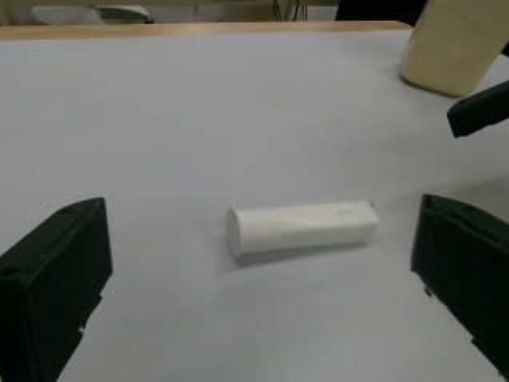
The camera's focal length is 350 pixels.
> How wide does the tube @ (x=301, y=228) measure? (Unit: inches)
I'd estimate 0.9in.
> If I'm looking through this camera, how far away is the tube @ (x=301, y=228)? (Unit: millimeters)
Estimated at 193mm.
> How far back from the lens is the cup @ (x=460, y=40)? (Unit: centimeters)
Somewhere near 35.0cm.
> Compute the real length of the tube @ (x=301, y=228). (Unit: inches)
3.6in or so.
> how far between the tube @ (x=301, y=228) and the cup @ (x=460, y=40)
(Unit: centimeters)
About 30.7cm apart.
